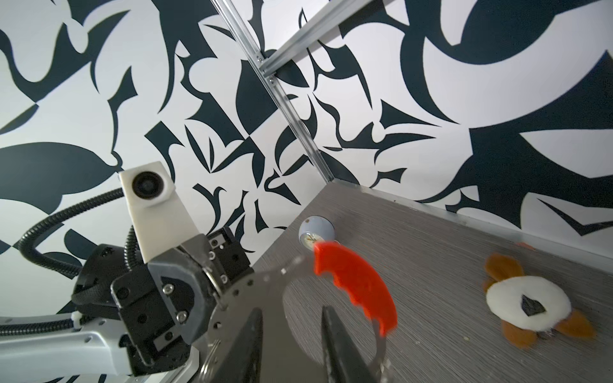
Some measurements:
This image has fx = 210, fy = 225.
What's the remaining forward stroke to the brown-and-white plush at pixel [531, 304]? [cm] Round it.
11 centimetres.
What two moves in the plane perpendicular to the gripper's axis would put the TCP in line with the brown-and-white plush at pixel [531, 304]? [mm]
294 millimetres right, then 143 millimetres down.
